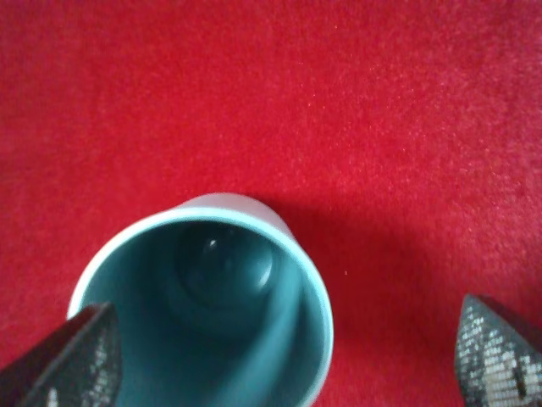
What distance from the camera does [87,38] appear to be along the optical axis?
23.5cm

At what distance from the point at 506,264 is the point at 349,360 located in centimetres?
8.9

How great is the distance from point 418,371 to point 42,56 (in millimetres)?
232

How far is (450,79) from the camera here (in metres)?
0.242

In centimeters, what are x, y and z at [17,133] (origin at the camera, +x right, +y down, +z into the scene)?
(-11.7, -3.2, 23.8)

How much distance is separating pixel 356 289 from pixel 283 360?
8.0 centimetres

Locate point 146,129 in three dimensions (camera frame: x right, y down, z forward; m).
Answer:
(-0.059, -0.035, 0.240)

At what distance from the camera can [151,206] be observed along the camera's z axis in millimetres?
244

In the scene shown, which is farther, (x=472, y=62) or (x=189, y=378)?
(x=472, y=62)

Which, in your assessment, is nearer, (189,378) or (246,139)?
(189,378)

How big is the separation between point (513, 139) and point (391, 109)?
6.0 centimetres

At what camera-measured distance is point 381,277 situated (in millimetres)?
251

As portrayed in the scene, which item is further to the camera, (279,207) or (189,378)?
(279,207)

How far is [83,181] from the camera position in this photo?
0.793 feet

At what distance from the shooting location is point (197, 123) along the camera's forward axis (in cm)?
24.0

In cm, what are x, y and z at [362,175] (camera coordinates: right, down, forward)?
(4.3, -1.3, 24.6)

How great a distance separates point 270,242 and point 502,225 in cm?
11.2

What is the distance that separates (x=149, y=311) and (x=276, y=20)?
0.458 feet

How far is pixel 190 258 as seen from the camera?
0.245 m

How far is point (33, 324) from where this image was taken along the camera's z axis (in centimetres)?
24.8

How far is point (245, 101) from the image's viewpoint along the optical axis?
240 millimetres
